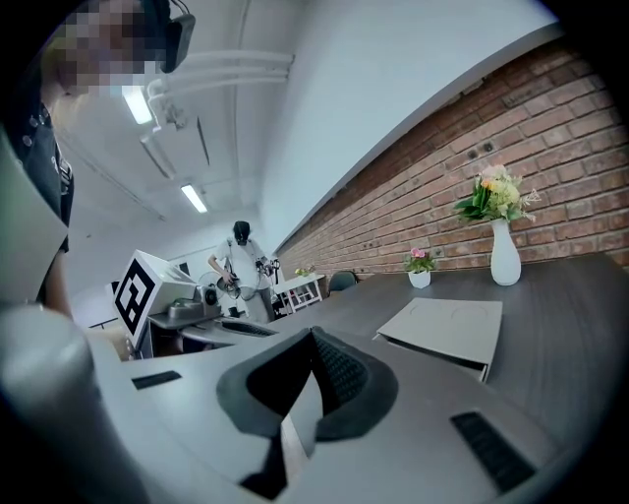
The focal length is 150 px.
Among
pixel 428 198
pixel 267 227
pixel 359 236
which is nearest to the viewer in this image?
pixel 428 198

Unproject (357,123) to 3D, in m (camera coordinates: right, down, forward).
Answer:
(0.224, -0.687, 0.629)

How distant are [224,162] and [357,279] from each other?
293.5cm

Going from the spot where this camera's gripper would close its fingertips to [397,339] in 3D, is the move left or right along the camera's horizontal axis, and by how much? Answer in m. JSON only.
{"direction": "right", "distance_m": 0.179}

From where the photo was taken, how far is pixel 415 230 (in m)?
0.681

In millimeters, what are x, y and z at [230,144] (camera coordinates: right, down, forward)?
(-1371, -1752, 1897)

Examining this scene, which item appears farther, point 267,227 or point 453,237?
point 267,227

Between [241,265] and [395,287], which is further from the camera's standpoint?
[241,265]

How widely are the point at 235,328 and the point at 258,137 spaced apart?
2787 mm

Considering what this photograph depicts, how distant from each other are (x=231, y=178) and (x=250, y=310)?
2790 millimetres

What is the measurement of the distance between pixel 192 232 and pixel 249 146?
9.170 feet

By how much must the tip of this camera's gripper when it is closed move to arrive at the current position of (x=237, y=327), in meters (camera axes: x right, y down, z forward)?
(-0.080, 0.031, 0.039)

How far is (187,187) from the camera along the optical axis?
6.595 feet

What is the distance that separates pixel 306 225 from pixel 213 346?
5.856 ft

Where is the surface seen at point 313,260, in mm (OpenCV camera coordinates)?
(-28, 104, 1918)

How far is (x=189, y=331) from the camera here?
0.328ft

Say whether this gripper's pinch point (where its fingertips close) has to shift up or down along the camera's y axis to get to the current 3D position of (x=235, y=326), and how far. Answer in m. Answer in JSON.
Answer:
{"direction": "down", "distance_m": 0.030}

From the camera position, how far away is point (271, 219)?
283.7 cm

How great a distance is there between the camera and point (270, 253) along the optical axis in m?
3.883

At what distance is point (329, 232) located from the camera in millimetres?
1403

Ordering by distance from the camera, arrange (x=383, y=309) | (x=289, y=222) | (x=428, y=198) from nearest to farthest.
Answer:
(x=383, y=309)
(x=428, y=198)
(x=289, y=222)

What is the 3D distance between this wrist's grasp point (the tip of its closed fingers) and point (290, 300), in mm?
1529

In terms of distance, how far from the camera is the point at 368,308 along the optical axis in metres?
0.549

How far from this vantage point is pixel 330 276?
1.614m

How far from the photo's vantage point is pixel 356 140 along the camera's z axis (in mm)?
679

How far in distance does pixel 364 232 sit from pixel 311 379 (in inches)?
36.27

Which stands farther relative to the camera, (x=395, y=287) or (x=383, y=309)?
(x=395, y=287)
